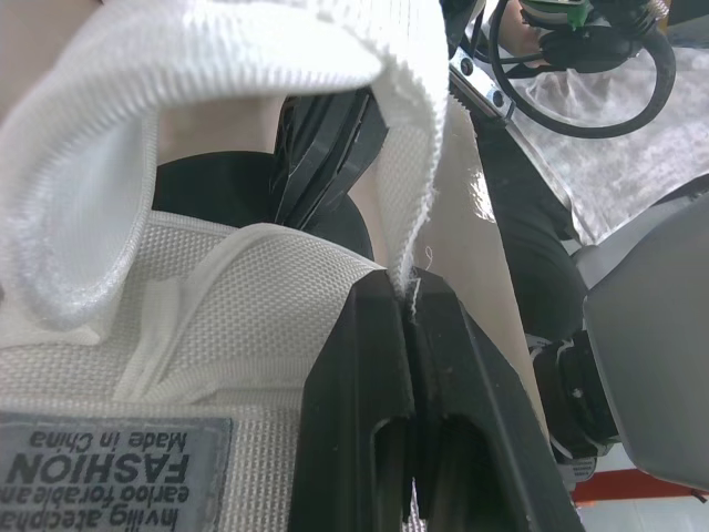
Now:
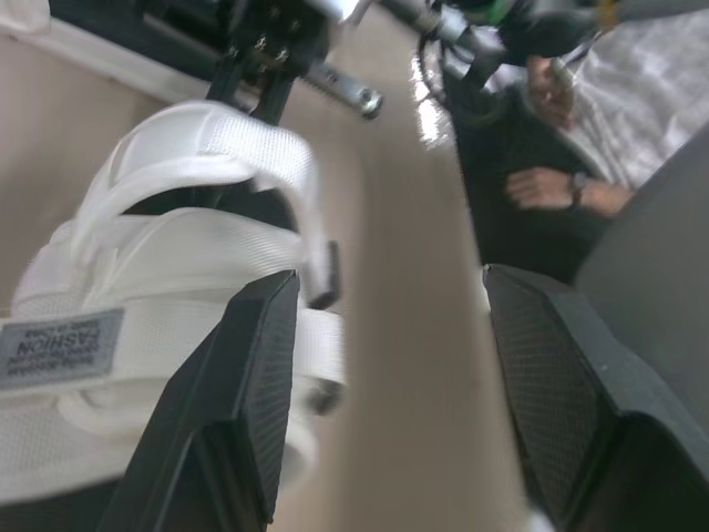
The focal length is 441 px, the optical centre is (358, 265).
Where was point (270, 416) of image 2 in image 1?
on the gripper
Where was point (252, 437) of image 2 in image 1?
on the gripper
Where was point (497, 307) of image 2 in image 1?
on the gripper
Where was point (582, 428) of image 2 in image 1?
on the gripper
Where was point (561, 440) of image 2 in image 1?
on the gripper
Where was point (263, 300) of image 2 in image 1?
on the gripper
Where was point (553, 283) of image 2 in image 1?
on the gripper
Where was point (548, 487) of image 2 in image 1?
on the gripper
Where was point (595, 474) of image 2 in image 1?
on the gripper
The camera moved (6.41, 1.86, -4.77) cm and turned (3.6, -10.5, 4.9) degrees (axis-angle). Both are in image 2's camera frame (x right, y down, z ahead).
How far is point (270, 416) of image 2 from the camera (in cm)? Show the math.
Same point in image 1: it moves with the camera, so can't triangulate
Estimated depth ≈ 7.2 cm
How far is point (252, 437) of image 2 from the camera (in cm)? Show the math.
Same point in image 1: it moves with the camera, so can't triangulate
Estimated depth ≈ 6.2 cm
